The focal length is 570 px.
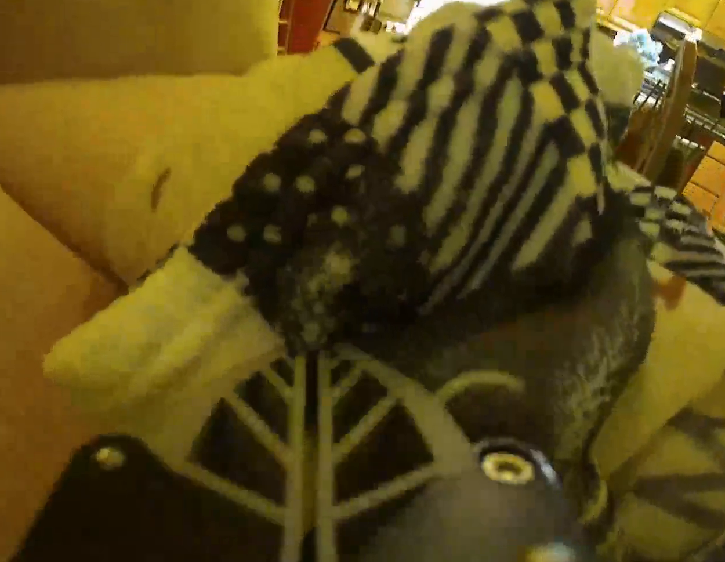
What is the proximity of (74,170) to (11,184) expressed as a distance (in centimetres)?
3.9

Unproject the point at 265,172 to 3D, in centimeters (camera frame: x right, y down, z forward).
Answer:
(-2.0, -2.2, 11.7)

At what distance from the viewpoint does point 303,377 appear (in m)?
0.11

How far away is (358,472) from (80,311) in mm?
177

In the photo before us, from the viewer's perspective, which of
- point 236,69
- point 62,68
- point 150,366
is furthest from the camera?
point 236,69

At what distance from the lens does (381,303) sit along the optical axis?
0.12m

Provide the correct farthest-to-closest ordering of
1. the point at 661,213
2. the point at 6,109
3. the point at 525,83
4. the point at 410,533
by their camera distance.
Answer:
the point at 6,109 > the point at 661,213 > the point at 525,83 > the point at 410,533

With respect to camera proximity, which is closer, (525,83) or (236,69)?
(525,83)

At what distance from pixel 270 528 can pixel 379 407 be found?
3.2cm

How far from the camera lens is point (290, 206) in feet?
0.38

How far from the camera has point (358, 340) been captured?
0.12m

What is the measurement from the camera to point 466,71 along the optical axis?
0.13 metres

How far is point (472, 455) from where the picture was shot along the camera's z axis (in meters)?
0.08

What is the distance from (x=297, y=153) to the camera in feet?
0.39

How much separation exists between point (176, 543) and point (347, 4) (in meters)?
3.92

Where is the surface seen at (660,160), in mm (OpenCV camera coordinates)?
(788, -301, 1453)

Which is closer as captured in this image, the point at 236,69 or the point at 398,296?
the point at 398,296

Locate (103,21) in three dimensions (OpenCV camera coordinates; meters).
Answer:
(-0.237, -0.235, 0.465)

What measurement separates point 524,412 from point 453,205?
1.78 inches

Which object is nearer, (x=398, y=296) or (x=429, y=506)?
(x=429, y=506)

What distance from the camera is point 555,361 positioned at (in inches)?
4.82

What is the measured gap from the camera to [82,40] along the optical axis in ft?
1.47

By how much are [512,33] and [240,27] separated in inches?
24.59
